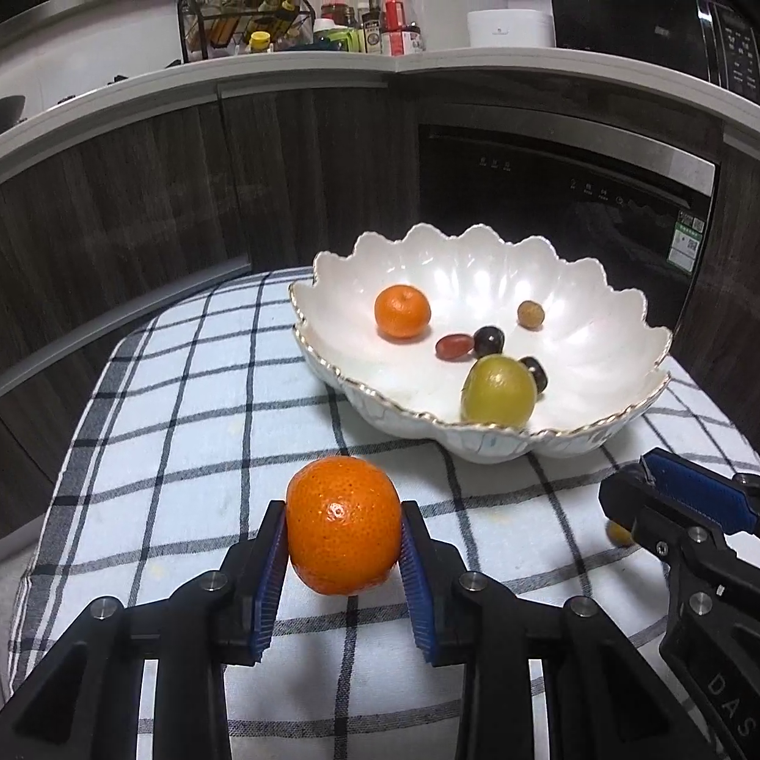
**Question:** Consider the white scalloped bowl at (599, 354). Is the orange at (341, 503) to its right or its left in the image?
**Answer:** Left.

**Question:** Where is the orange at (341, 503) relative to the checked cloth at (205, 409) in the image, left or right?
**Answer:** Right.

**Question:** Which is it in the photo: is the checked cloth at (205, 409) to the left or to the right of the red date at (453, 346)?
**Answer:** Left.

**Question:** Is the orange at (341, 503) narrow enough to fit between fingers with a 10 mm opening?
**Answer:** Nope.

**Question:** Which direction on screen, down or up, brings the orange at (341, 503) to the white scalloped bowl at (599, 354)?
**Answer:** Up.

**Question:** The direction from the orange at (341, 503) to the red date at (453, 346) in the image: down or up?
**Answer:** Up.

